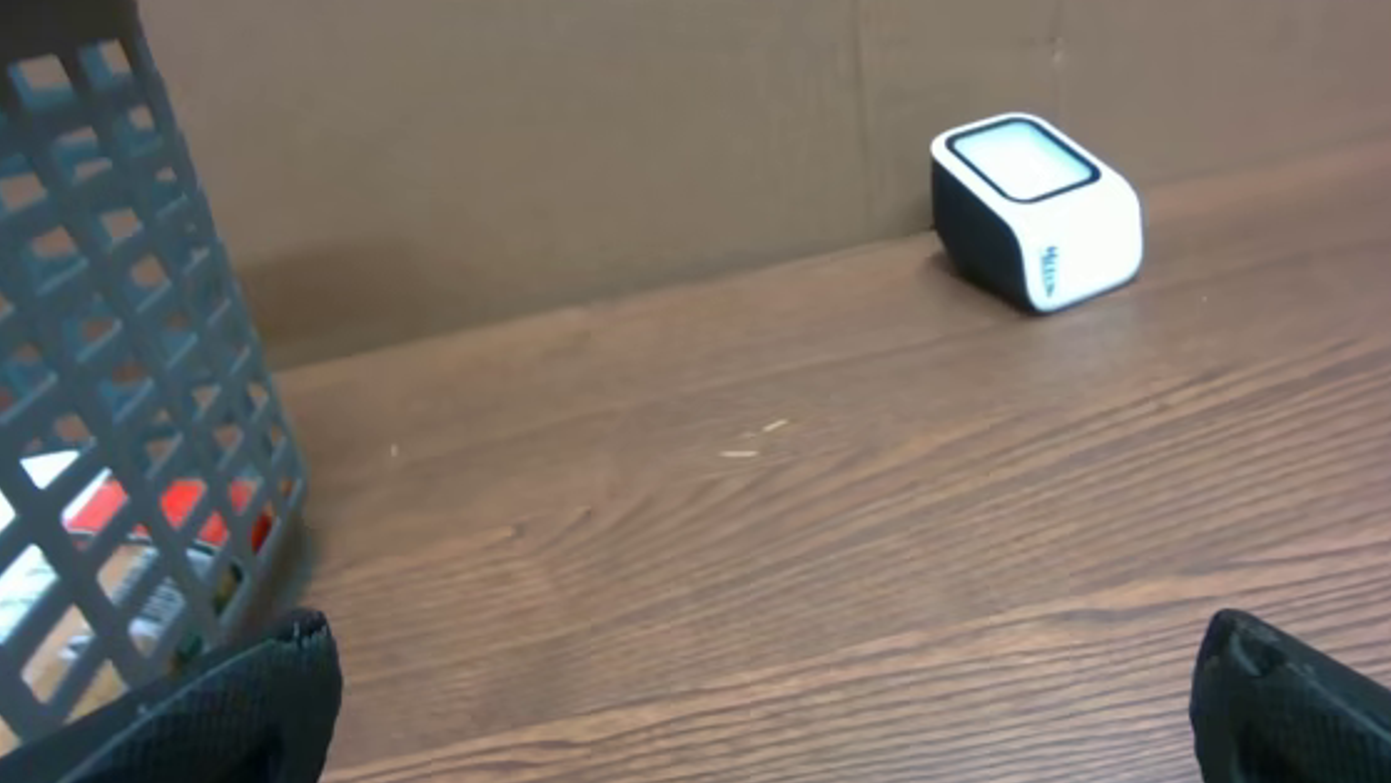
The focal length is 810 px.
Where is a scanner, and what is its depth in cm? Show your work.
Location: (1035, 213)
Opposite edges: (942, 243), (1122, 177)
Size in the image = sqrt((1122 - 942)^2 + (243 - 177)^2) = 192 px
Physical size ≈ 11.7 cm
Depth = focal length * physical size / size in the image = 810 * 11.7 / 192 = 49.4 cm
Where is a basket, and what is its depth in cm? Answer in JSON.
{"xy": [103, 367], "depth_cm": 26.1}
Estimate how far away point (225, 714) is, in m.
0.066
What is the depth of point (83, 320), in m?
0.262
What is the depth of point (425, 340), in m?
0.627
